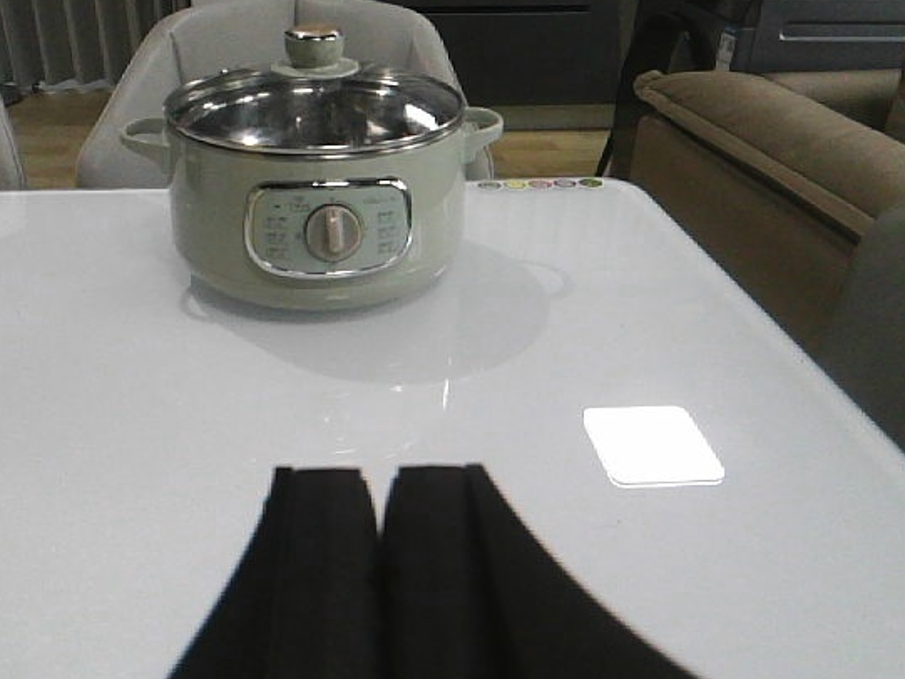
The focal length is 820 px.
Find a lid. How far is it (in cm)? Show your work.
Position in the image: (318, 106)
Edge pixels: (176, 91), (457, 91)
Apparent size = 457 - 176 = 281 px
True size ~ 23.2 cm
Depth = focal length * true size / apparent size = 820 * 23.2 / 281 = 67.7 cm
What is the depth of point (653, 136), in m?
1.697
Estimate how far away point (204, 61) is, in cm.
100.1
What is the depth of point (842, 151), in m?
1.205
